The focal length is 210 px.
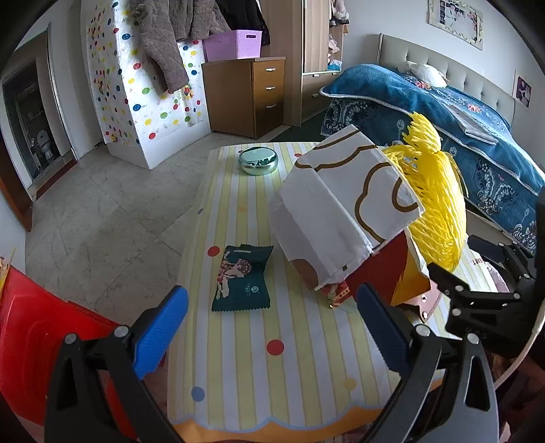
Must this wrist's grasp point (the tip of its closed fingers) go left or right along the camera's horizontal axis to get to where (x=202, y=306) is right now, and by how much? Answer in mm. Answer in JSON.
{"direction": "left", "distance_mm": 69}

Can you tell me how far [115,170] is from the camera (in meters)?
1.264

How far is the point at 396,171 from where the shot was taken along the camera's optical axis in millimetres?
147

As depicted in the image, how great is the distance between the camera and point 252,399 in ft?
0.437

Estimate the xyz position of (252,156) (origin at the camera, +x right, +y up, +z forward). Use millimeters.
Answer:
(-33, 127, 343)

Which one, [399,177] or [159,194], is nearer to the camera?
[399,177]

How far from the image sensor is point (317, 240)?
0.179 m

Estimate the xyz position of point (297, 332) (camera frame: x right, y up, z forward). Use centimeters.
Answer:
(2.3, -9.3, 17.5)

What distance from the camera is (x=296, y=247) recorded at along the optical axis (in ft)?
0.639

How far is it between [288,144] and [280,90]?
48.05 inches

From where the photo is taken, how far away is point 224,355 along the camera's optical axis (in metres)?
0.160

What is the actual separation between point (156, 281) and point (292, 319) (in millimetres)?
678

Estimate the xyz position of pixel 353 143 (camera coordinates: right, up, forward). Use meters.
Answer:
(0.076, 0.081, 0.174)

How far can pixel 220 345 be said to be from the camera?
167 mm

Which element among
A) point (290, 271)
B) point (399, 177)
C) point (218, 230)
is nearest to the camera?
point (399, 177)

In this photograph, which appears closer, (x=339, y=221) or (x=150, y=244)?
(x=339, y=221)

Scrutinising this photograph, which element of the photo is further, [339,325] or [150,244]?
[150,244]

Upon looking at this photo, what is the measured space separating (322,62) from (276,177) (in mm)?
1813

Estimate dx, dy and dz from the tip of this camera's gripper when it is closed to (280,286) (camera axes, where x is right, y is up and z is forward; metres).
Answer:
(0.009, -0.022, 0.078)

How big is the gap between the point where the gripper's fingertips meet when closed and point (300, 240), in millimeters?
72

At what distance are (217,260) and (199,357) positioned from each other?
0.361 ft

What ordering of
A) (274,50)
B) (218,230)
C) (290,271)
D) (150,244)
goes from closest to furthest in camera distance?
(290,271) → (218,230) → (150,244) → (274,50)

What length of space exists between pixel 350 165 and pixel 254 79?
1.255m

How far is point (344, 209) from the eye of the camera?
16.7 cm

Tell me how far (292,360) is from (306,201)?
14.5cm

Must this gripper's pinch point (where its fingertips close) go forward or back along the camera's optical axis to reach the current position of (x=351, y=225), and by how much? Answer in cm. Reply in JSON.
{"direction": "forward", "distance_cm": 2.8}

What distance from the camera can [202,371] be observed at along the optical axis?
14.8cm
